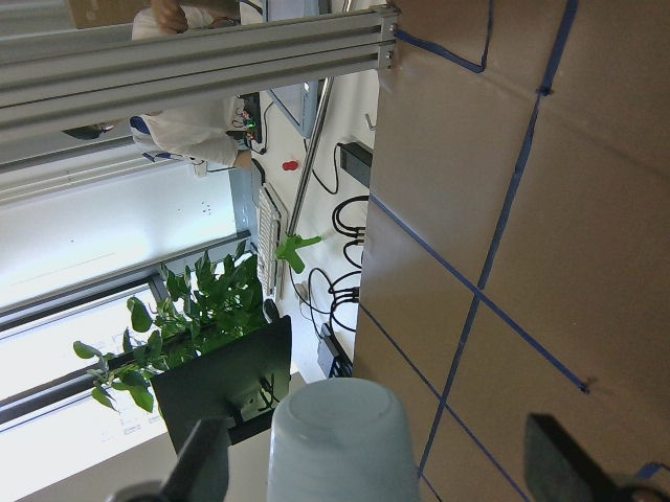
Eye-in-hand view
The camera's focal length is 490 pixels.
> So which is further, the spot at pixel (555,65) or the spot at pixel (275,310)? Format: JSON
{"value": "spot at pixel (275,310)"}
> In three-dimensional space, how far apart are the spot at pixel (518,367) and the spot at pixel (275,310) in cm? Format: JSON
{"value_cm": 115.6}
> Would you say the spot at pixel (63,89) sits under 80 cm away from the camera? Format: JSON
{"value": true}
